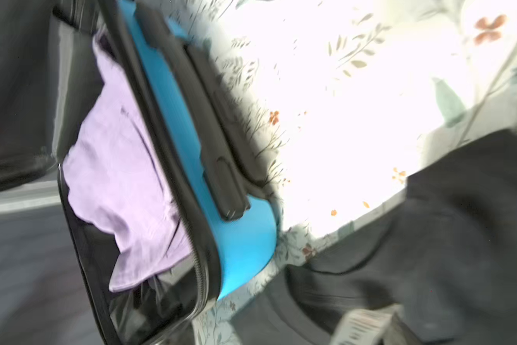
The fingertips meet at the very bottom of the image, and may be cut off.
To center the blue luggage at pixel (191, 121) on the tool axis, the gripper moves eight centimetres left and four centimetres up.
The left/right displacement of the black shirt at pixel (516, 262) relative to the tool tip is twelve centimetres right.
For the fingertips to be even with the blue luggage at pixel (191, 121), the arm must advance sixteen centimetres.
